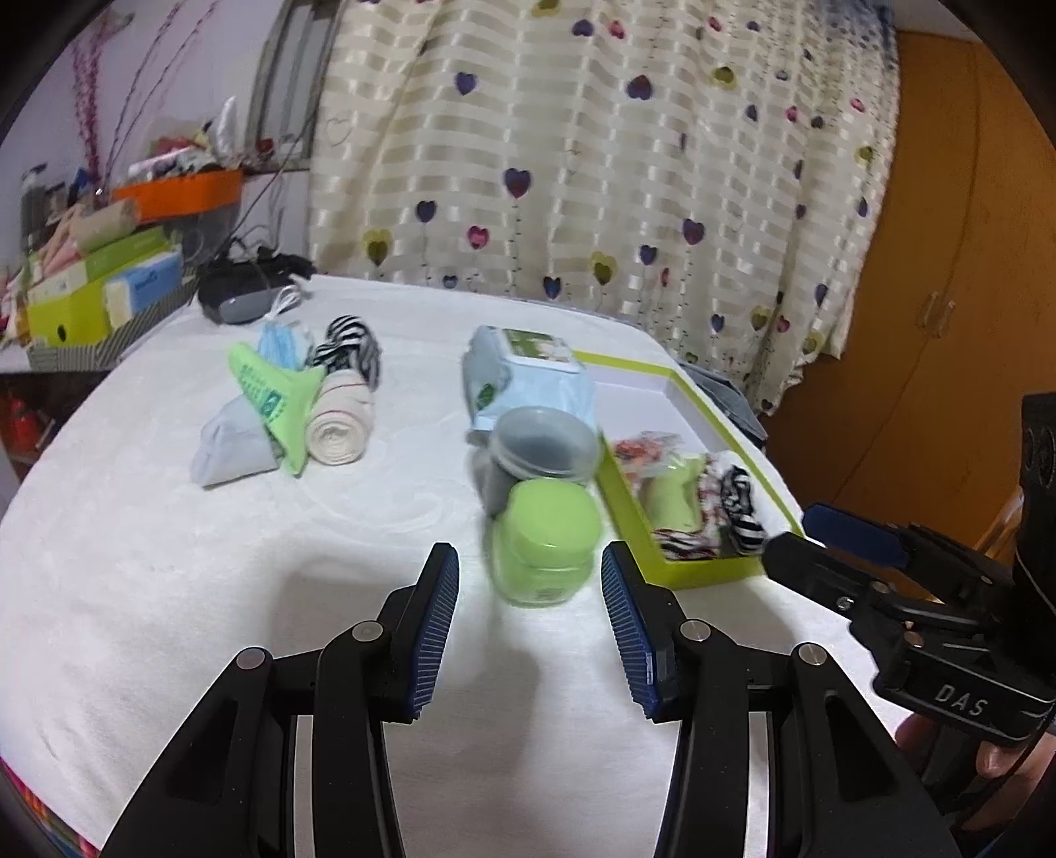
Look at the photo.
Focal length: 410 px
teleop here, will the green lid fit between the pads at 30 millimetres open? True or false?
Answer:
False.
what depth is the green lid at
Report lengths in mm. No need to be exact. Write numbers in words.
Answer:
One hundred ninety-eight millimetres.
